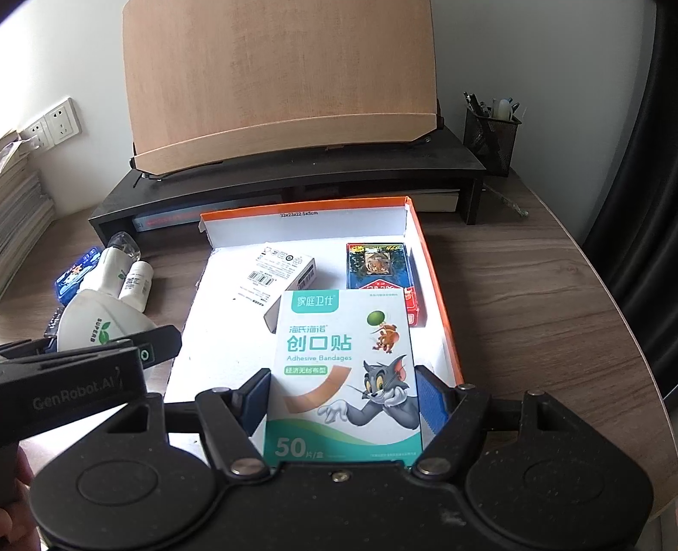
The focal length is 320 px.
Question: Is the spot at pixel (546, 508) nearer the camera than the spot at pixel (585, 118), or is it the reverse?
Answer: the spot at pixel (546, 508)

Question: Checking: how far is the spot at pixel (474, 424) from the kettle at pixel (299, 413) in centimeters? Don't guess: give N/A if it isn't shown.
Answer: N/A

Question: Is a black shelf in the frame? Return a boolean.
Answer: true

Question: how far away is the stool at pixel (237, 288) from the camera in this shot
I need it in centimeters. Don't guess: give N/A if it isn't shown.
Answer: N/A

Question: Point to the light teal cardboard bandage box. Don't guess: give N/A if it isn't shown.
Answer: (343, 365)

